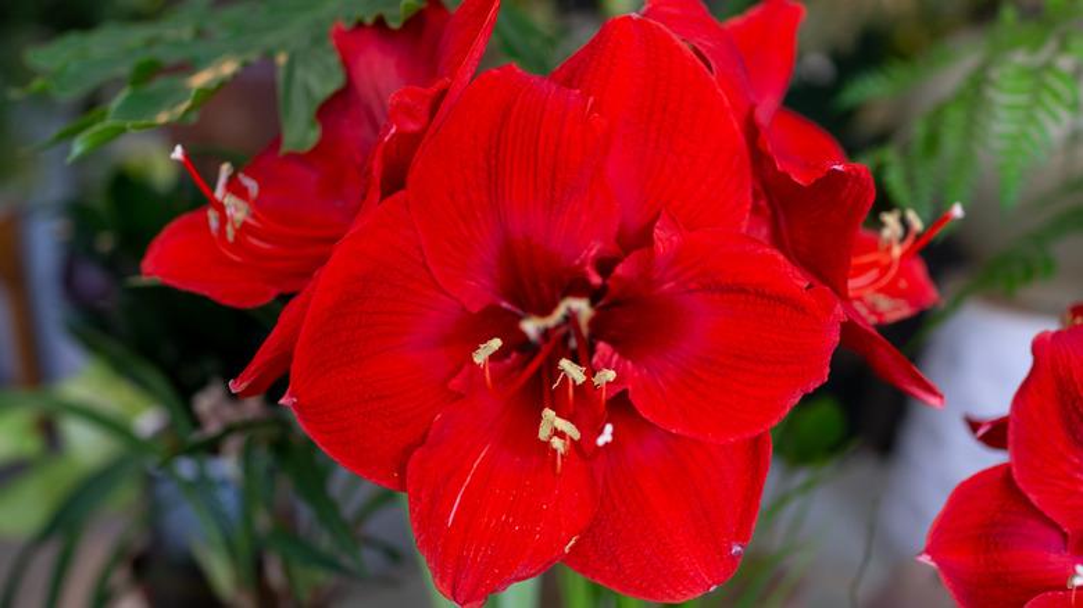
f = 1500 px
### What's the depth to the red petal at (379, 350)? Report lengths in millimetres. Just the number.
443

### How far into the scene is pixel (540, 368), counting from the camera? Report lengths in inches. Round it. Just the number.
19

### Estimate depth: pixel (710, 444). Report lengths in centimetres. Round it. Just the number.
45

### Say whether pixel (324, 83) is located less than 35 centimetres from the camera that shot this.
No.

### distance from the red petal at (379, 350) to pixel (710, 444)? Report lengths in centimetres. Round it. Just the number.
10

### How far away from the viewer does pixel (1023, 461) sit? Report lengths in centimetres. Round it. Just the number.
45

